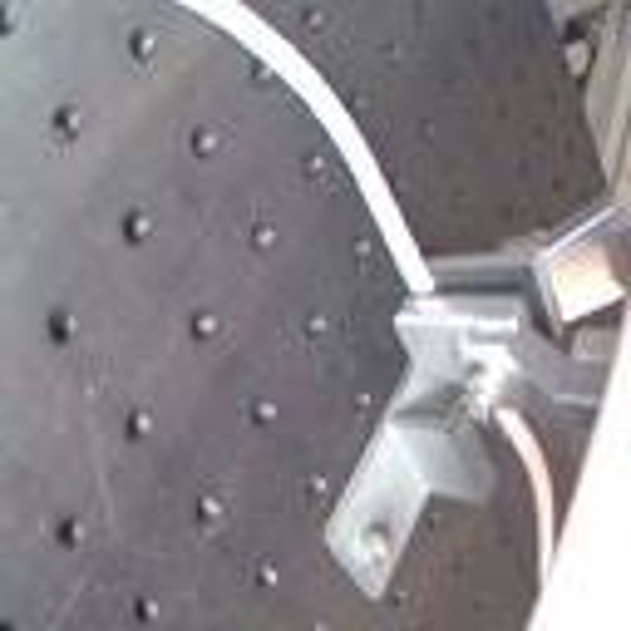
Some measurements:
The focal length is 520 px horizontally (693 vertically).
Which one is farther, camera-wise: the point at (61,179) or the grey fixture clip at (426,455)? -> the grey fixture clip at (426,455)
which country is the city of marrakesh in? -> morocco
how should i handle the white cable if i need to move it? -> hold it gently and avoid bending it sharply or yanking it where it meets the bracket.
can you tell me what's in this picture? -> a white cable curves over a dark surface dotted with rows of holes and runs to a grey bracket, with another thin cable below it and a bright white shape at the lower right.
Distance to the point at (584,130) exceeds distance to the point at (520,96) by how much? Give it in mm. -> around 47 millimetres
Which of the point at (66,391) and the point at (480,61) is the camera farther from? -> the point at (480,61)
